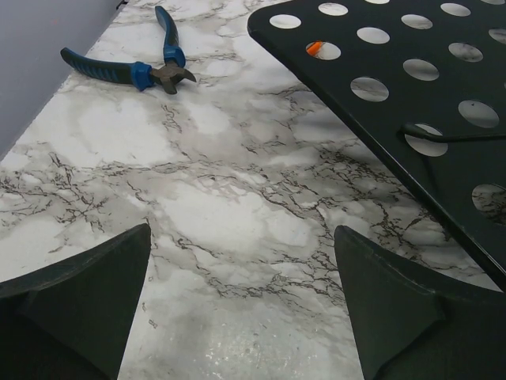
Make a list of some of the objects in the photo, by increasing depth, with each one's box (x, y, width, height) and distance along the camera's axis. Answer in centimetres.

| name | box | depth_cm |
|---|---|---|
| black perforated board | [248, 0, 258, 290] | 19.4 |
| orange object | [306, 41, 17, 15] | 19.5 |
| blue cutting pliers | [60, 6, 136, 88] | 28.6 |

